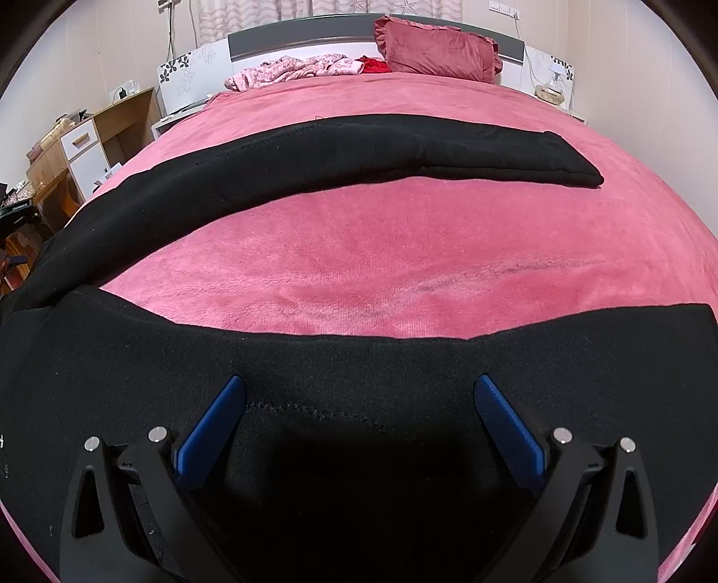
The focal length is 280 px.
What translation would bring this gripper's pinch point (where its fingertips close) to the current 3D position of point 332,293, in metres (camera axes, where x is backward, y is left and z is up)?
(-0.002, 0.013, 0.040)

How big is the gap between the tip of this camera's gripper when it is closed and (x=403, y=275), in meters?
0.053

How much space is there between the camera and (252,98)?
60.6 cm

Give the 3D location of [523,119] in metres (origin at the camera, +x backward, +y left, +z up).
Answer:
(-0.417, -0.360, 0.391)

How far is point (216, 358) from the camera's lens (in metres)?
0.110

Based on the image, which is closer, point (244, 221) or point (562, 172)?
point (244, 221)

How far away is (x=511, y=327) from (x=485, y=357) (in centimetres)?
2.3

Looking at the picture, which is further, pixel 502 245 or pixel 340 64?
pixel 340 64

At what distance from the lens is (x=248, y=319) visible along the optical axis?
0.125 metres

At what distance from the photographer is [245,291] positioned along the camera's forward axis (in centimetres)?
13.4

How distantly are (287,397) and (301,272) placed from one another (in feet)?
0.212

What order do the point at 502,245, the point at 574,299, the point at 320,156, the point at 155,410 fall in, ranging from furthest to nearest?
the point at 320,156, the point at 502,245, the point at 574,299, the point at 155,410

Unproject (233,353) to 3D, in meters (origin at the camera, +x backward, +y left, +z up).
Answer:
(-0.112, 0.055, -0.024)

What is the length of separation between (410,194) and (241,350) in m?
0.149

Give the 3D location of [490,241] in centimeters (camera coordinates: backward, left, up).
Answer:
(-15.0, -8.0, 3.6)

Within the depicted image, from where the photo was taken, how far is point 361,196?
0.597ft

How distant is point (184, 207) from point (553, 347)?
0.246 meters

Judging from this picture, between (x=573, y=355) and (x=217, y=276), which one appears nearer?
(x=573, y=355)

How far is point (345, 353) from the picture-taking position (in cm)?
11.1

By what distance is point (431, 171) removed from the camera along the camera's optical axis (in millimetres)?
200

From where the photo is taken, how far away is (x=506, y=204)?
6.98 inches

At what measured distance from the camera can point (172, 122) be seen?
1.083m

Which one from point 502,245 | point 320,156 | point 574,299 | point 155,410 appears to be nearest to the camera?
point 155,410

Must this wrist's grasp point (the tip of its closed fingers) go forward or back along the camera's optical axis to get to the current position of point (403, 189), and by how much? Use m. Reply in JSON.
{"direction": "forward", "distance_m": 0.058}

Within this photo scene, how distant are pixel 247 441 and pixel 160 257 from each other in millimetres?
145

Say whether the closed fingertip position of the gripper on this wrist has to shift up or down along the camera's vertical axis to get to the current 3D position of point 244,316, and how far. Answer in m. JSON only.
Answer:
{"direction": "up", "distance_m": 0.028}

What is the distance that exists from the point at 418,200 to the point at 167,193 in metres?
0.187
